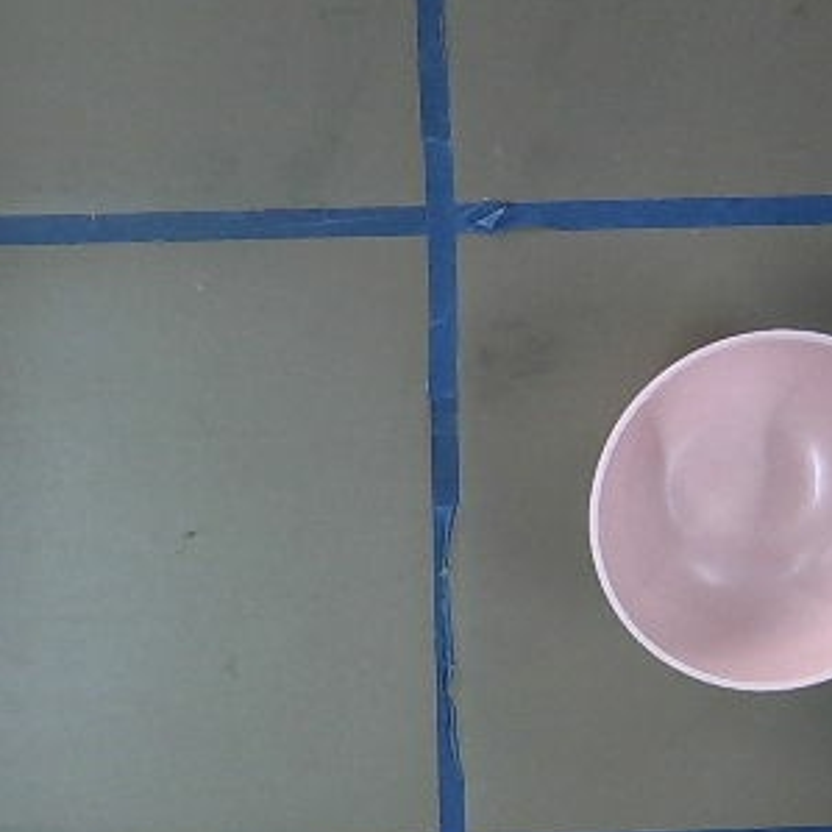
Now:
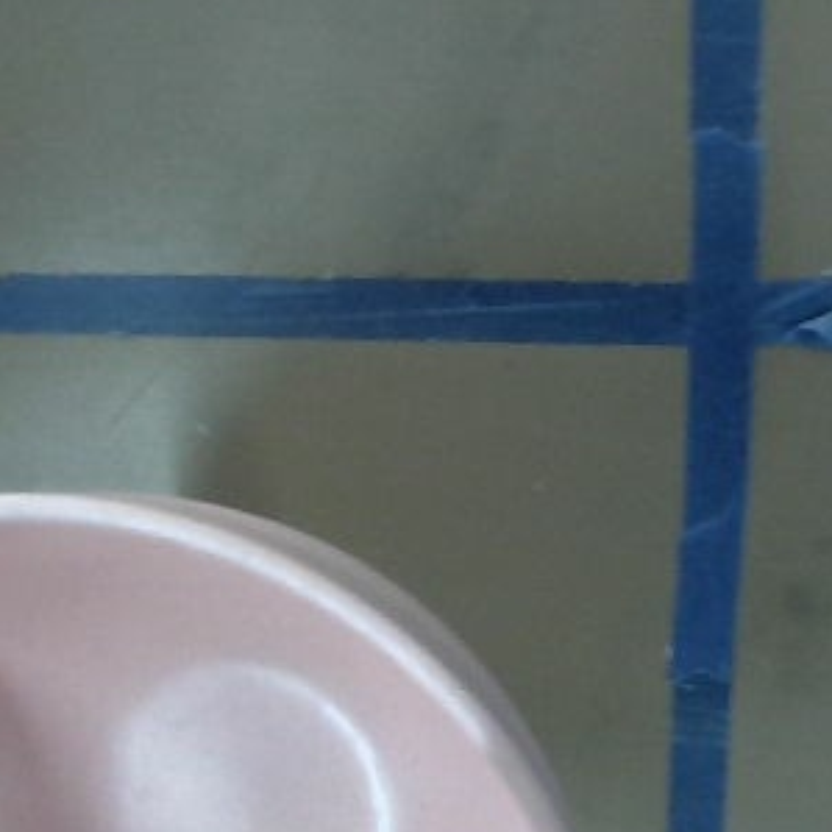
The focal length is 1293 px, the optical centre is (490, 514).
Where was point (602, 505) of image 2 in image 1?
[392, 313]
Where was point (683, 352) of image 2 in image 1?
[424, 238]
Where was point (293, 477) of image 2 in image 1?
[243, 308]
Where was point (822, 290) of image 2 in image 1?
[483, 207]
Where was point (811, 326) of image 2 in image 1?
[479, 223]
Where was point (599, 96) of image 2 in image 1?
[381, 124]
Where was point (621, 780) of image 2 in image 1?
[409, 457]
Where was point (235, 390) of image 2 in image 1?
[214, 266]
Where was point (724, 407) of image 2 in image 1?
[444, 262]
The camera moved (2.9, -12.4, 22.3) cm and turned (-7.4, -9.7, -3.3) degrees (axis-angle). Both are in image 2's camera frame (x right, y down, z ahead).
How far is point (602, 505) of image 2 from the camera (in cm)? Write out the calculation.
Same point in image 1: (392, 313)
Lens distortion: small
Without the rotation = (392, 313) rotated by (7.4, 9.7, 3.3) degrees = (629, 137)
Parallax in y = 137 - 505 = -368 px
Pixels from centre = 137 - 514 = -377 px
Depth = (focal length * move down - pixels from centre * move ahead) / parallax = (1293 * (-12.4) - (-377) * 22.3) / (-368) = (-16033.2 - (-8407.1)) / (-368) = -7626.1 / (-368) = 20.7 cm
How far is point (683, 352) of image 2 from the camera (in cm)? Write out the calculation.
Same point in image 1: (424, 238)
Lens distortion: small
Without the rotation = (424, 238) rotated by (7.4, 9.7, 3.3) degrees = (667, 57)
Parallax in y = 57 - 352 = -295 px
Pixels from centre = 57 - 514 = -457 px
Depth = (focal length * move down - pixels from centre * move ahead) / parallax = (1293 * (-12.4) - (-457) * 22.3) / (-295) = (-16033.2 - (-10191.1)) / (-295) = -5842.1 / (-295) = 19.8 cm
